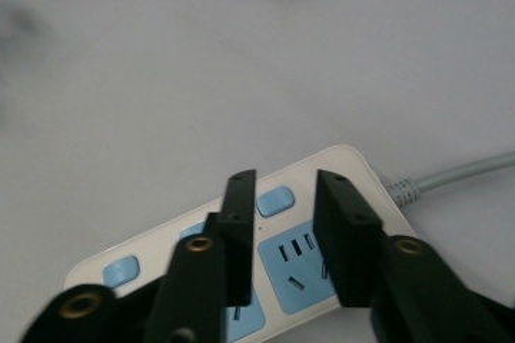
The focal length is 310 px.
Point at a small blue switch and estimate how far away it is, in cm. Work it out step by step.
Pixel: (275, 200)
Edge pixels: (270, 191), (280, 212)
Apparent span = √((280 − 270)² + (212 − 191)²) = 23 px
True span ≈ 1.1 cm
Distance from the camera = focal length × true span / apparent span = 310 × 1.1 / 23 = 14.8 cm
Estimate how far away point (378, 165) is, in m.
0.178
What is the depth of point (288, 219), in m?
0.147
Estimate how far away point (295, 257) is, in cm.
13.9
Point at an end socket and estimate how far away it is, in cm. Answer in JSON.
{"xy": [301, 275], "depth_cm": 13.5}
